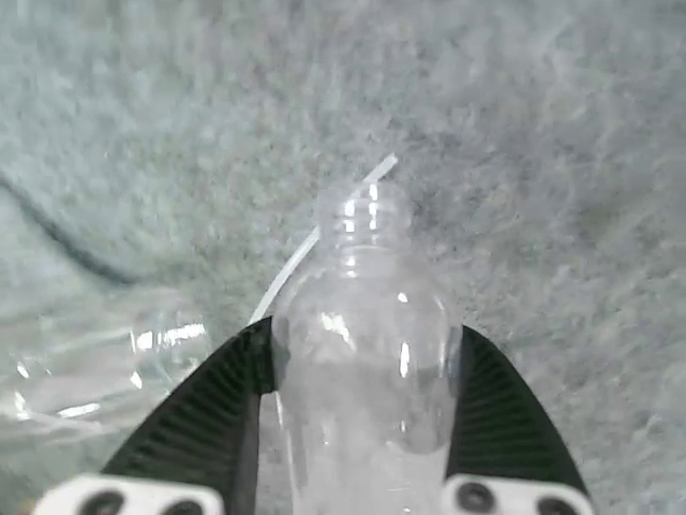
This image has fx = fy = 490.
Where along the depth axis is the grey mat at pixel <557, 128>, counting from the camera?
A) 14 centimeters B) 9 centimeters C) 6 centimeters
A)
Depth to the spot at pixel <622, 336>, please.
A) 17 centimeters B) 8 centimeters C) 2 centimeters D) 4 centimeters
A)
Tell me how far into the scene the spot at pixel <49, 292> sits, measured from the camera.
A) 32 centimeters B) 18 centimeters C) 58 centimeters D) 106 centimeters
B)
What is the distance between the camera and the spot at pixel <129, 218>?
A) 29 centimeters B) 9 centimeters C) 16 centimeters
C)
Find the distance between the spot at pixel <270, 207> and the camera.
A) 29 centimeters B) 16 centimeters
B)
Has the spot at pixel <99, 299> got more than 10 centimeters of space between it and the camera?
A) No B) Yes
B)
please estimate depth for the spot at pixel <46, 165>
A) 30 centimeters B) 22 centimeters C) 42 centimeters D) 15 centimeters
D)
